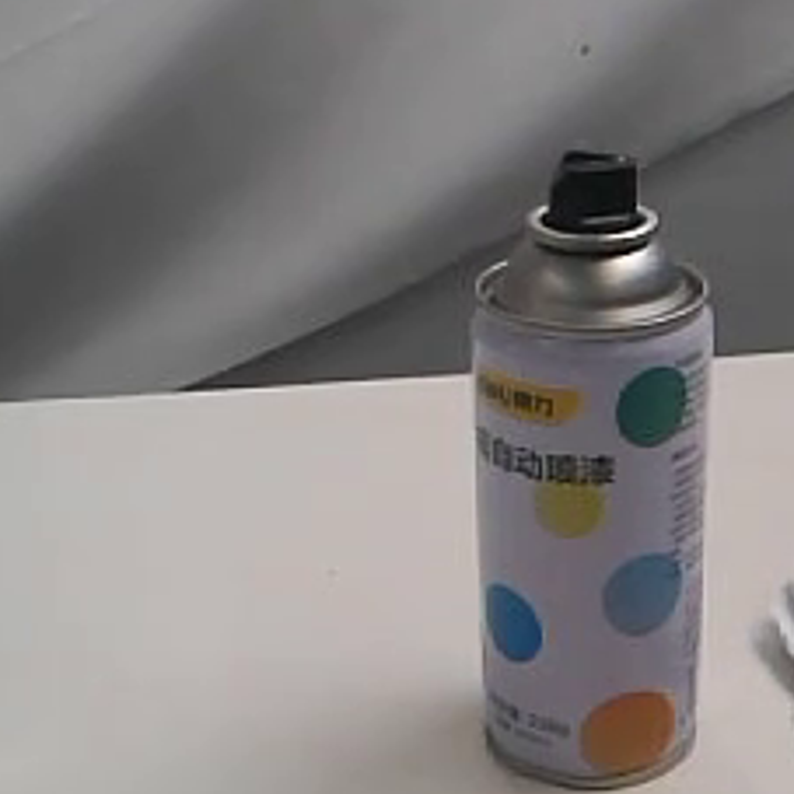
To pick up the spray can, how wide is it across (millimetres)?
The width of the spray can is 57 mm.

